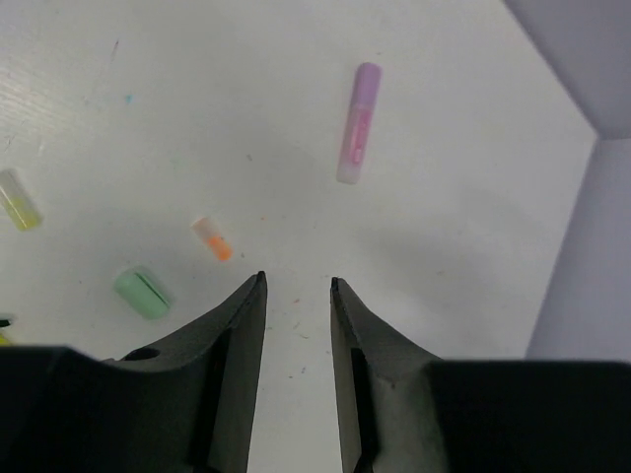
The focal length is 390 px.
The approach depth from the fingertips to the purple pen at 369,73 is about 28.4 cm.
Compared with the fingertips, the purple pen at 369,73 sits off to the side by 5.6 cm right.
